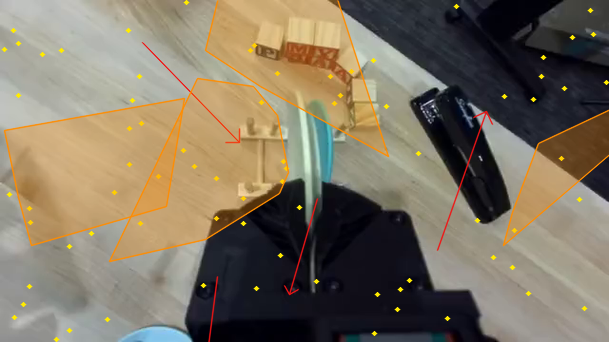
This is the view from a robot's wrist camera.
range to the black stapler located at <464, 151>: 41.6 centimetres.
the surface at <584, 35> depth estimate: 139.3 centimetres.
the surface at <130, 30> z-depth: 41.7 centimetres.
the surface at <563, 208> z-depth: 46.8 centimetres.
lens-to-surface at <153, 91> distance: 41.1 centimetres.
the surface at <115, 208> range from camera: 38.8 centimetres.
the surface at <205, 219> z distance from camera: 40.0 centimetres.
